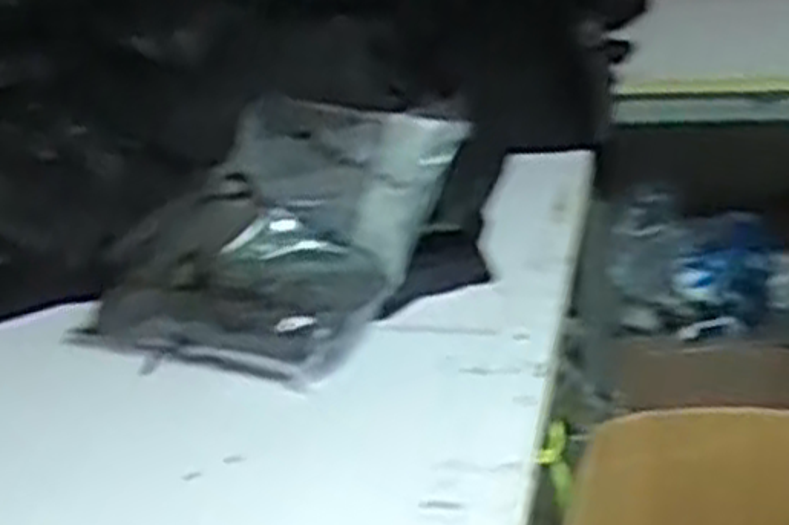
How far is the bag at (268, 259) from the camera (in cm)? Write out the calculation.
Edge pixels: (69, 340), (468, 122)
Actual span ≈ 42.3 cm
Span in pixels = √((468 - 69)² + (340 - 122)²) = 455 px
Focal length ≈ 1140 px
Depth = focal length · actual span / span in pixels = 1140 · 42.3 / 455 = 106.0 cm
